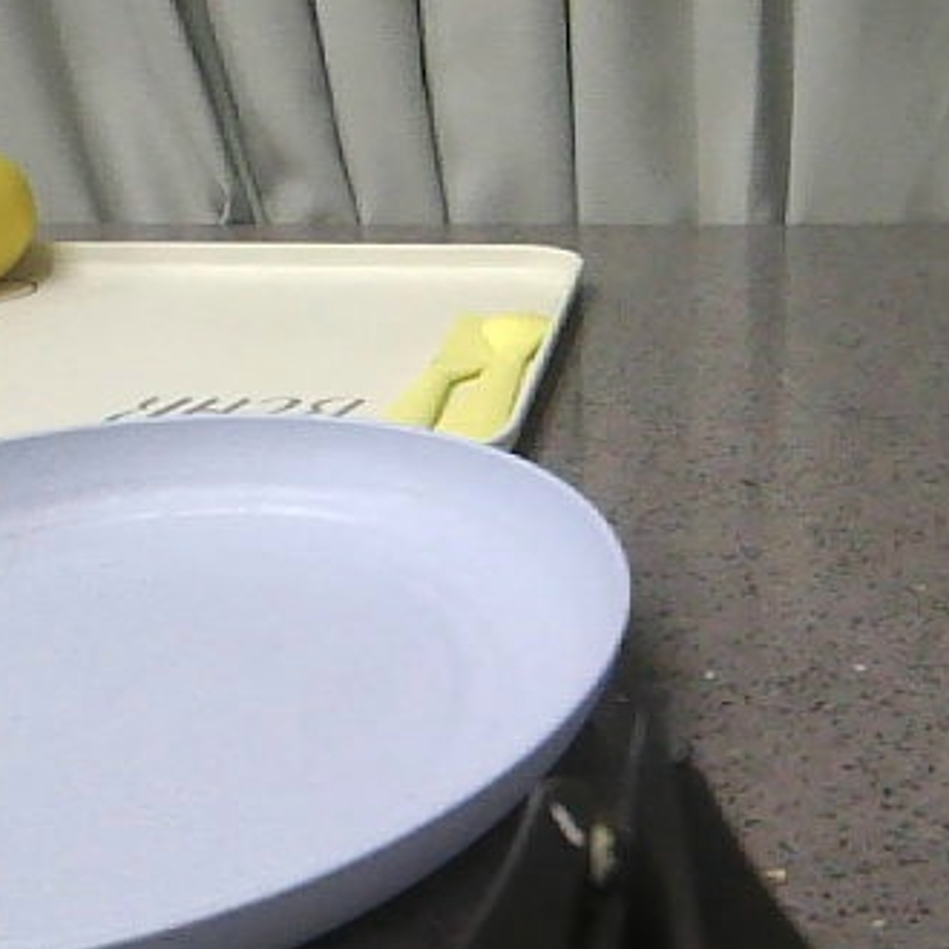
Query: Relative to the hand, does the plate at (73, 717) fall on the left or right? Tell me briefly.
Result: My answer: left.
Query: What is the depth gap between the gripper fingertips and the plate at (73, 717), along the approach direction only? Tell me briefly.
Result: Looks like 17.7 cm.
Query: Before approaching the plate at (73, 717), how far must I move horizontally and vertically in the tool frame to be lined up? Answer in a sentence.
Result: It's 11.9 cm left and 8.4 cm down.
